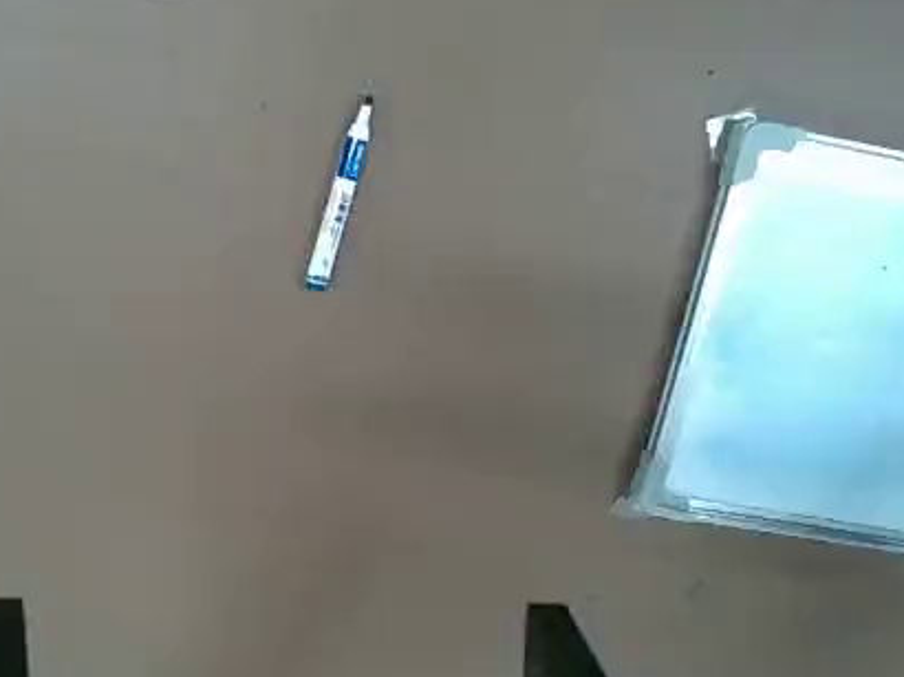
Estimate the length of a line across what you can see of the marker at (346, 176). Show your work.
Real size ~ 13.9 cm
Opposite edges: (314, 290), (370, 95)
Size in the image = sqrt((370 - 314)**2 + (290 - 95)**2) = 203 px
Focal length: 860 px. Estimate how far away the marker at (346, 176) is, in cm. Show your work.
Depth = focal length * real size / size in the image = 860 * 13.9 / 203 = 58.9 cm
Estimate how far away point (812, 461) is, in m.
0.646
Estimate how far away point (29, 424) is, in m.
0.624
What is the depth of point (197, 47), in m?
0.574
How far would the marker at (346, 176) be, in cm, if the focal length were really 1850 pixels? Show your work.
Depth = focal length * real size / size in the image = 1850 * 13.9 / 203 = 126.7 cm
